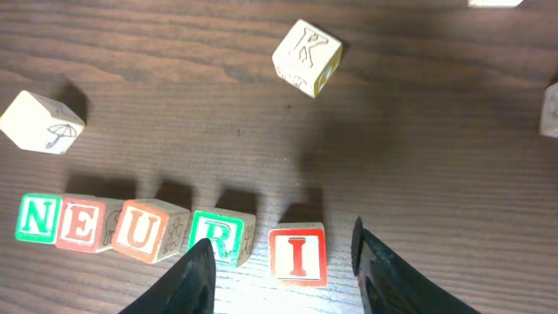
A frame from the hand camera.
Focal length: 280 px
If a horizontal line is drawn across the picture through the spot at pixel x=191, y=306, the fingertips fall above it.
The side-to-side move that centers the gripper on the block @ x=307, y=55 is 1.7 centimeters to the right.
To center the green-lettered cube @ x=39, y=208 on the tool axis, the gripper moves 15.0 centimeters to the left and 3.3 centimeters down.
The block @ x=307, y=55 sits 16.4 centimeters from the camera.
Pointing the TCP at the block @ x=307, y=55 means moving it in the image up.
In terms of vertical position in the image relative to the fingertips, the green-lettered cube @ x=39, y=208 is further up.
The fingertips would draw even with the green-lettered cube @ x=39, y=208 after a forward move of 7.4 centimeters.
